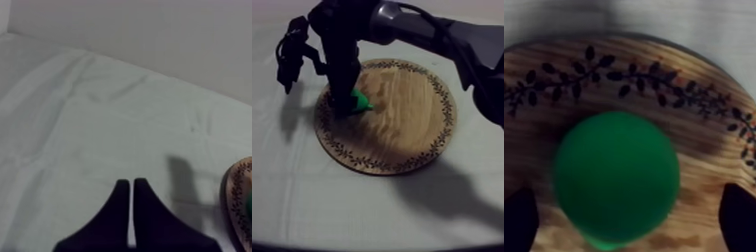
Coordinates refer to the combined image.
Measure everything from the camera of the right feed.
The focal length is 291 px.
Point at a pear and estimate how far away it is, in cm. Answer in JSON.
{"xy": [616, 176], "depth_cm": 12.3}
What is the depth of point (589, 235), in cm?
13.7
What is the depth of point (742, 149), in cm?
18.5
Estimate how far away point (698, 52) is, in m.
0.163
